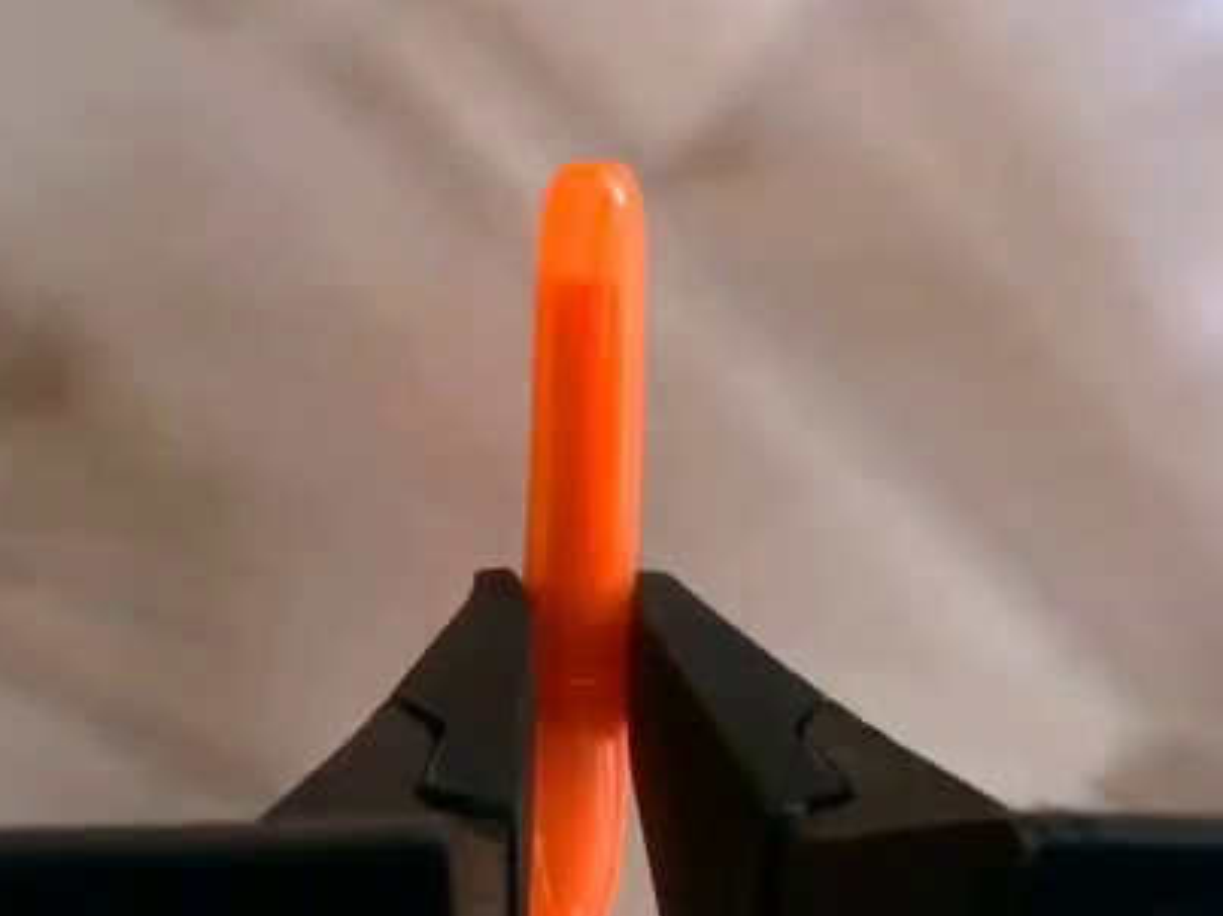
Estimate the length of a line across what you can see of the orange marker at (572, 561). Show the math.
Actual size ≈ 1.1 cm
Edge pixels: (526, 560), (638, 564)
Apparent size = √((638 − 526)² + (564 − 560)²) = 112 px
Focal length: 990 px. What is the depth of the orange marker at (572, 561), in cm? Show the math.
Depth = focal length × actual size ÷ apparent size = 990 × 1.1 ÷ 112 = 9.7 cm
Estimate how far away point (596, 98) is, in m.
0.127
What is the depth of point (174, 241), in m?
0.114
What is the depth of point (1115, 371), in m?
0.166
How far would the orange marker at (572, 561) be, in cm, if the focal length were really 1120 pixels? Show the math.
Depth = focal length × actual size ÷ apparent size = 1120 × 1.1 ÷ 112 = 11.0 cm
